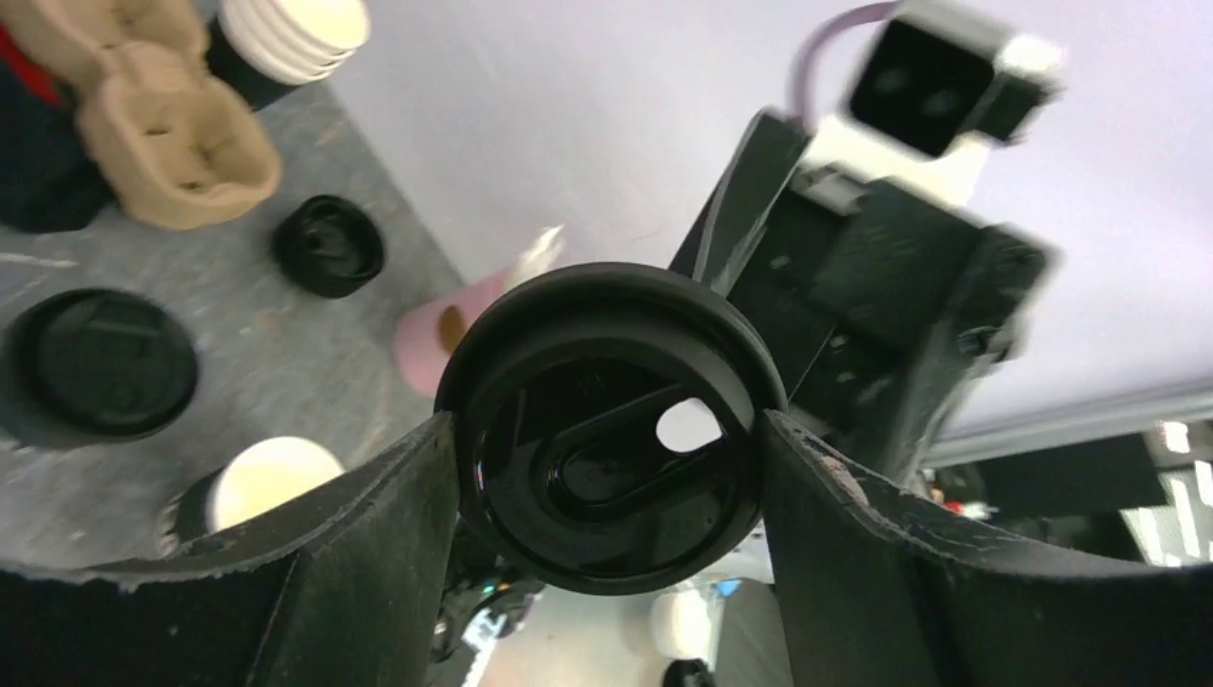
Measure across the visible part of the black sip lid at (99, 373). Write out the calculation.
Physical size: about 8.3 cm
Opposite edges: (99, 289), (99, 441)
Size in the image = 441 - 289 = 152 px
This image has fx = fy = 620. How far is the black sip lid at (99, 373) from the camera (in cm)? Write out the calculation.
Depth = focal length * physical size / size in the image = 620 * 8.3 / 152 = 33.9 cm
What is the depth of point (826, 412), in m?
0.226
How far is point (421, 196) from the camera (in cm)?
77.3
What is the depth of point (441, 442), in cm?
12.7
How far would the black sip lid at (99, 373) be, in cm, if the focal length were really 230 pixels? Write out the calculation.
Depth = focal length * physical size / size in the image = 230 * 8.3 / 152 = 12.6 cm
